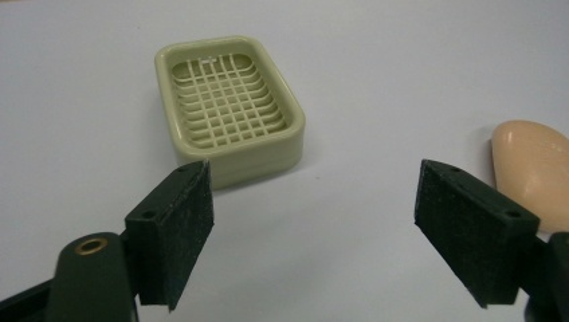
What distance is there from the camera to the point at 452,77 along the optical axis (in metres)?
0.286

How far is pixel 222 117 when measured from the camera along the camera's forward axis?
205 millimetres

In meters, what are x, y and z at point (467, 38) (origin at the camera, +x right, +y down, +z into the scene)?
(0.213, -0.143, 0.336)

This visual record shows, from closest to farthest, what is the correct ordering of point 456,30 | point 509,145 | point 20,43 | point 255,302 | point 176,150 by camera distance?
point 255,302, point 176,150, point 509,145, point 20,43, point 456,30

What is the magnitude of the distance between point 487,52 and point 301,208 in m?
0.295

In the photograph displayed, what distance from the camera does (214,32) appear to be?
0.998ft

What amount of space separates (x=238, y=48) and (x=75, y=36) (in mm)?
172

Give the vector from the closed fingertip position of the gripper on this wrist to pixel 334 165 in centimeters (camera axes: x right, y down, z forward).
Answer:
(2.6, -0.4, 9.4)

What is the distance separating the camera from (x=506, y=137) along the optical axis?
0.686ft

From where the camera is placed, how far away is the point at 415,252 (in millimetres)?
172

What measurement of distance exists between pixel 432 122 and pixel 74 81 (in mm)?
303

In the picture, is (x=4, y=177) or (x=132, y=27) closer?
(x=4, y=177)

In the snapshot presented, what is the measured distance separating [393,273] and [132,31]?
32.1 cm

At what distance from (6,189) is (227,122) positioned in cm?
14.2

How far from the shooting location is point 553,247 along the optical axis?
6.0 centimetres

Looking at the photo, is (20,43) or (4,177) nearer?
(4,177)

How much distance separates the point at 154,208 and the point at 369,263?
5.29 inches

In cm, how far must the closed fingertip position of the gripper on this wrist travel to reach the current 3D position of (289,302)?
7.7

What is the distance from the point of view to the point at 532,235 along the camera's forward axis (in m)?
0.065

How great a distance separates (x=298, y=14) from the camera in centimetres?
34.1

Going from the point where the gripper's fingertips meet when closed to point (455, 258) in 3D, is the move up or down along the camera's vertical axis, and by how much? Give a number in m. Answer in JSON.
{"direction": "down", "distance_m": 0.020}

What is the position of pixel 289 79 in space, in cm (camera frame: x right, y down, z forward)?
(0.4, -7.4, 26.4)

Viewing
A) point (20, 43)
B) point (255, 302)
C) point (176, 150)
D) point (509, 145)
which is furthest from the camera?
point (20, 43)

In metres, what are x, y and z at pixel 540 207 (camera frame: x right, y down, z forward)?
(0.156, 0.028, 0.176)

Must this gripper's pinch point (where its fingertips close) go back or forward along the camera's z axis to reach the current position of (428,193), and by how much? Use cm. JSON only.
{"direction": "back", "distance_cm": 2.1}

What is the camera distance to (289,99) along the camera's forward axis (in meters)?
0.201
